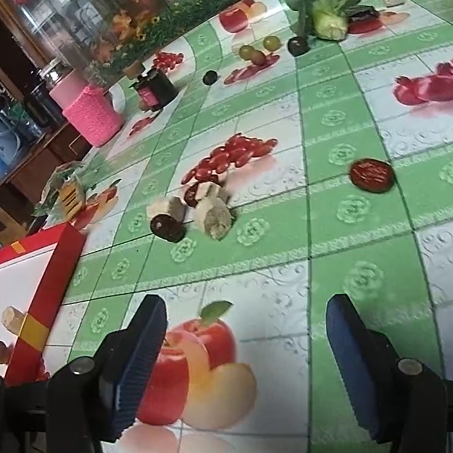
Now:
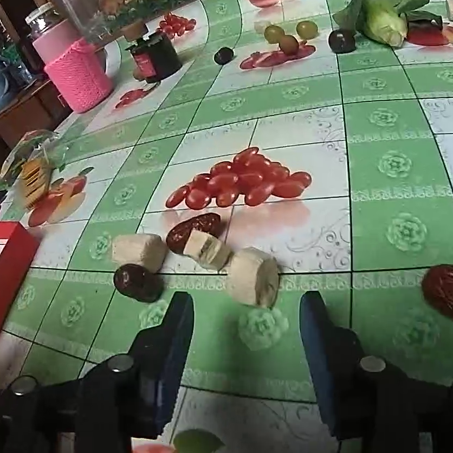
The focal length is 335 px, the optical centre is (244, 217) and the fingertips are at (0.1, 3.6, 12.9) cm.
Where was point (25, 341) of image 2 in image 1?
[83, 302]
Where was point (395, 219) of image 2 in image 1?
[333, 149]
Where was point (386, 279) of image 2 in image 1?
[330, 183]
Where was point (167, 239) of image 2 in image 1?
[184, 198]
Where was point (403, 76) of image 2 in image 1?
[343, 59]
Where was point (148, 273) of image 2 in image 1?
[174, 221]
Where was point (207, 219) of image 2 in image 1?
[209, 178]
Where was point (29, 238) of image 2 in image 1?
[77, 235]
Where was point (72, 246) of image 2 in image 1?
[114, 230]
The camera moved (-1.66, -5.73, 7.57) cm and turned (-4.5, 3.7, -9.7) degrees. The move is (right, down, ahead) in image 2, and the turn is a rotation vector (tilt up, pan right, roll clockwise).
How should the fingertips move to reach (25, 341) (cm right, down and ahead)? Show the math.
Same point in image 1: (83, 302)
Lens distortion: too large to triangulate
Estimated depth ~ 18.2 cm
Right of the camera ~ -15.0 cm
Down from the camera ~ 8.5 cm
Offset = (right, down, depth) - fingertips = (-15.0, 8.5, 18.2) - (0.1, 3.6, 12.9) = (-15.1, 4.9, 5.3) cm
Would closing now pinch that exact spot? no
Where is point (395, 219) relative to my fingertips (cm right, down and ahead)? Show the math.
Same point in image 1: (333, 149)
Lens distortion: large, but it mostly cancels out here
With the camera's turn undone = (333, 149) rotated by (4.5, -3.7, 9.7) degrees = (324, 137)
Parallax in y = 137 - 219 = -82 px
Pixels from centre = 137 - 217 = -80 px
Depth = (focal length * move down - pixels from centre * move ahead) / parallax = (335 * (-5.73) - (-80) * 7.57) / (-82) = (-1919.55 - (-605.6)) / (-82) = -1313.95 / (-82) = 16.0 cm
Right of the camera ~ 7.8 cm
Down from the camera ~ 0.1 cm
Offset = (right, down, depth) - fingertips = (7.8, 0.1, 16.0) - (0.1, 3.6, 12.9) = (7.7, -3.5, 3.1) cm
Would closing now pinch that exact spot? no
